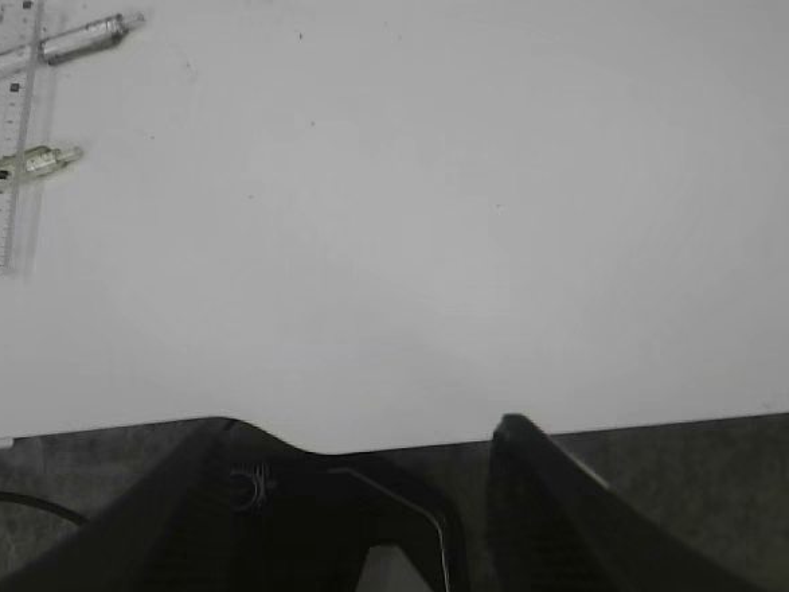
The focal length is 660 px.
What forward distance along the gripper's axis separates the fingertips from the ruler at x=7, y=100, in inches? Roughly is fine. For the fingertips to be even with the ruler at x=7, y=100, the arm must advance 11 in.
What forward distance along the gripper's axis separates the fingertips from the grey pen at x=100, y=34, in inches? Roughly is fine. For the fingertips to be even with the grey pen at x=100, y=34, the arm must advance 12 in.
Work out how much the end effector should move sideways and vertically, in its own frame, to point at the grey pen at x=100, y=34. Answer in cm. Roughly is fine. Aligning the claw with the grey pen at x=100, y=34 in the gripper frame takes 14 cm left and 5 cm up.
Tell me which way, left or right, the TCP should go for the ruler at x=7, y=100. The lateral correction needed for the ruler at x=7, y=100 is to the left.
